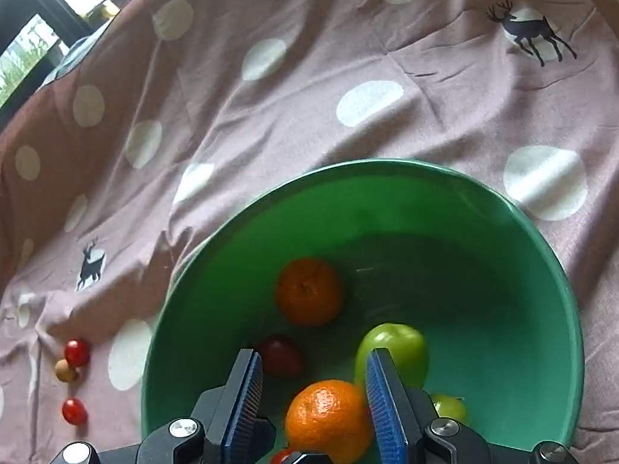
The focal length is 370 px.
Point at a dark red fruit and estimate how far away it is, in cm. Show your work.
Position in the image: (280, 356)
Edge pixels: (273, 335), (289, 378)
Size in pixels = sqrt((289 - 273)**2 + (378 - 335)**2) = 46 px
True size ~ 2.8 cm
Depth = focal length * true size / size in pixels = 370 * 2.8 / 46 = 22.5 cm
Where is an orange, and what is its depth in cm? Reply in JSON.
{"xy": [328, 422], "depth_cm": 16.5}
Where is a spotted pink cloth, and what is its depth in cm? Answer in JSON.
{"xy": [379, 63], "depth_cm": 35.3}
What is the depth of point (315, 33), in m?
0.394
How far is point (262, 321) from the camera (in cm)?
23.9
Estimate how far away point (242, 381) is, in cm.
9.9
